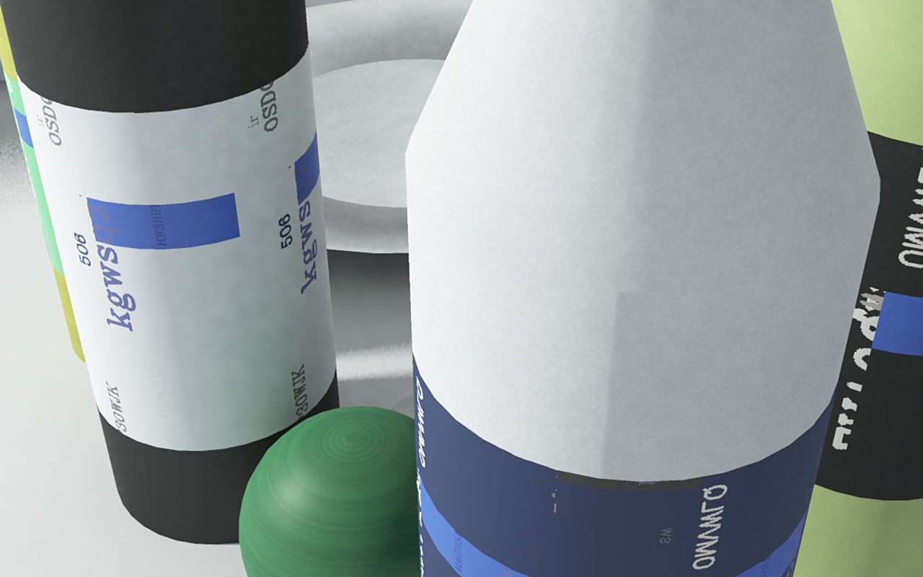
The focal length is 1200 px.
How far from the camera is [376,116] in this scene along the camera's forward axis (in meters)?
0.598

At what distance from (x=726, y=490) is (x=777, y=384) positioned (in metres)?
0.021

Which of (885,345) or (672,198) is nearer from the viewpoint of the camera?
(672,198)

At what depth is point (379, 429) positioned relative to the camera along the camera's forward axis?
319 mm

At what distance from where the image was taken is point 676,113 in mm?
159

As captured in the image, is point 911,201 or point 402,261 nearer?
point 911,201

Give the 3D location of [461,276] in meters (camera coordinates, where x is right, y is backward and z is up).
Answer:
(0.000, -0.179, 0.002)

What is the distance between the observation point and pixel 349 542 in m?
0.301

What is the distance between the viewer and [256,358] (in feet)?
1.107

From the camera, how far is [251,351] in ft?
1.100

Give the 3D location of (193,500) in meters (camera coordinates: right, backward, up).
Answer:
(-0.081, -0.363, -0.064)

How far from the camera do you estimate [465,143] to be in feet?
0.572

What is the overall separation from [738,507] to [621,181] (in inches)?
2.49

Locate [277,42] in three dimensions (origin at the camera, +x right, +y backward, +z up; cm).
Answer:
(-4.6, -29.6, 6.1)

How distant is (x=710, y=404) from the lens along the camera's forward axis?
6.97 inches

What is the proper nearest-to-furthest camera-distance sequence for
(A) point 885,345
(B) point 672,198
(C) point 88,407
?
(B) point 672,198 < (A) point 885,345 < (C) point 88,407

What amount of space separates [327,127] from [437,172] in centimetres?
41.9

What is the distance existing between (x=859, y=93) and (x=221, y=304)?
171 millimetres

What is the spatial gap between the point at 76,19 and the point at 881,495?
244 mm

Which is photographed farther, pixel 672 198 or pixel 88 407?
pixel 88 407

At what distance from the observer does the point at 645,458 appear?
7.17 inches

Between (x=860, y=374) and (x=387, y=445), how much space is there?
0.409 ft

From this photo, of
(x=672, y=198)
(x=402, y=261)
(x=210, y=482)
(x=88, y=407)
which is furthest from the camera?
(x=402, y=261)
